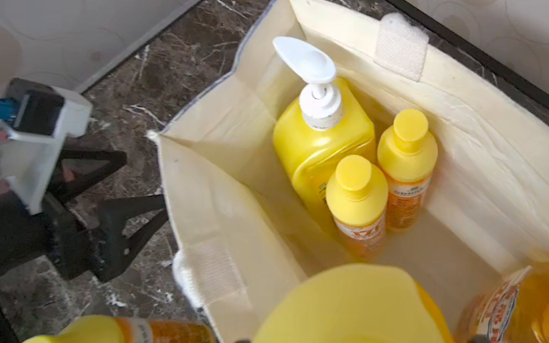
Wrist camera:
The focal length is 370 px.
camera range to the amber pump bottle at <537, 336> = 9.4 in
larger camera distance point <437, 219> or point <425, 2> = Point <425, 2>
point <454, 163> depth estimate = 12.3 in
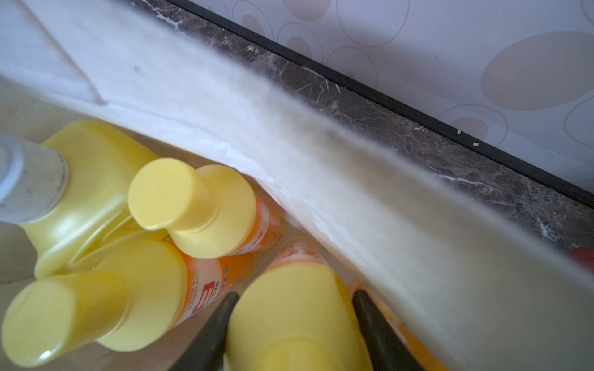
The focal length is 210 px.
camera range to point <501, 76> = 10.8 in
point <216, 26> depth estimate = 16.5 in
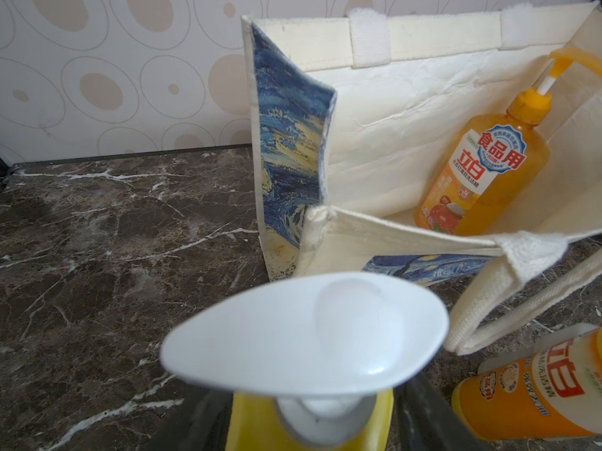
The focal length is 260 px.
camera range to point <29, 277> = 14.0 in
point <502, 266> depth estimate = 4.3 in
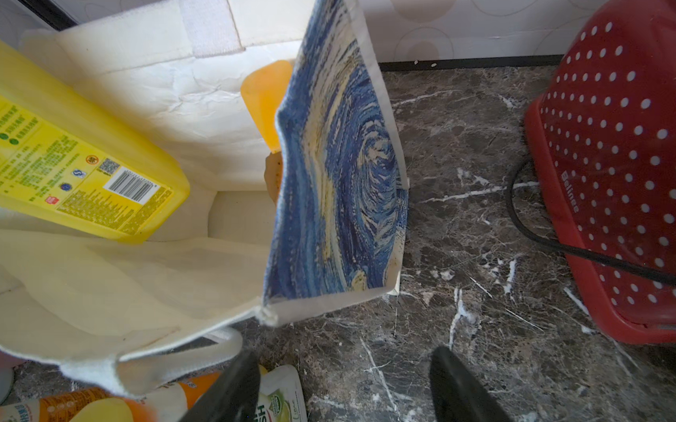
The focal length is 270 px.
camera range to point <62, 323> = 7.2 in
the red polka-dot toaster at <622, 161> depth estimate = 8.0 in
